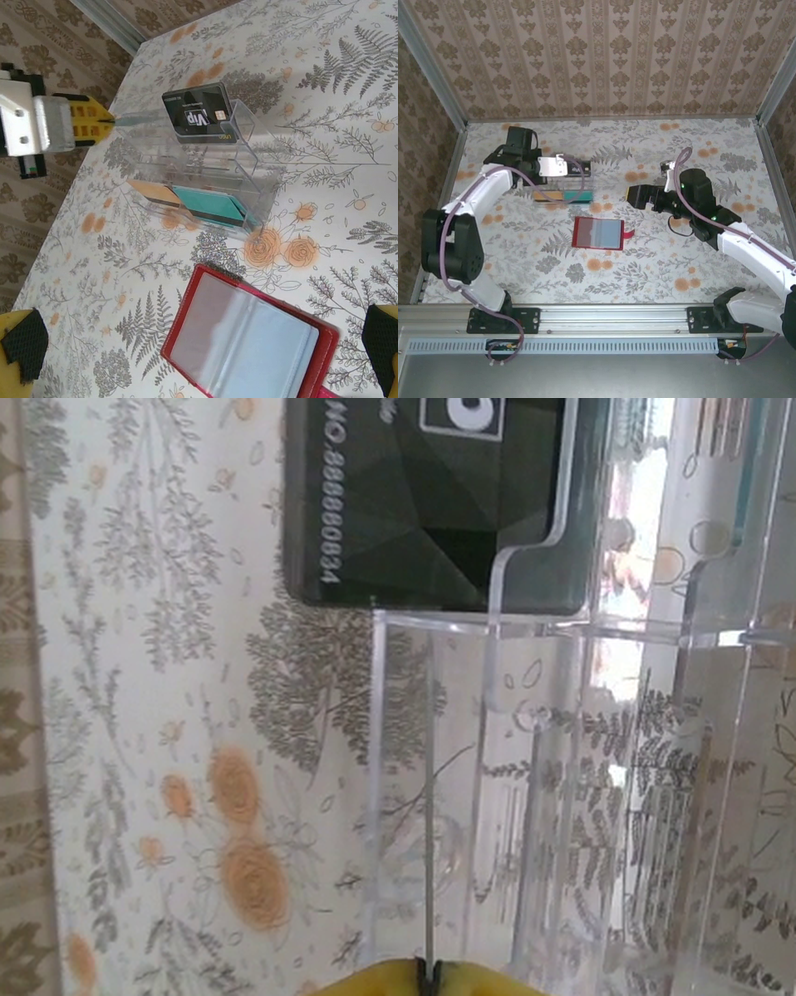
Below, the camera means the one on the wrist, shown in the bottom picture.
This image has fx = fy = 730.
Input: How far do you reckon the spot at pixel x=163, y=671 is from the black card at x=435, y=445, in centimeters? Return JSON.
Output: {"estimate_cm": 23.2}
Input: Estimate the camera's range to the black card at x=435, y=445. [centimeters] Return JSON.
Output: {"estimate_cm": 11.5}
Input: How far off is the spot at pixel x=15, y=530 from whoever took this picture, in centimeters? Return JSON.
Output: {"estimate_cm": 39.7}
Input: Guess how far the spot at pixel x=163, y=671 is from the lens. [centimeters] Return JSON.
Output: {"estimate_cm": 31.9}
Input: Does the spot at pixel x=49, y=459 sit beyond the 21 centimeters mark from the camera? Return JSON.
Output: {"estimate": true}
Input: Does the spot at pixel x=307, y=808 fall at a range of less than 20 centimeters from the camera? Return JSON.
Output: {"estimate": false}
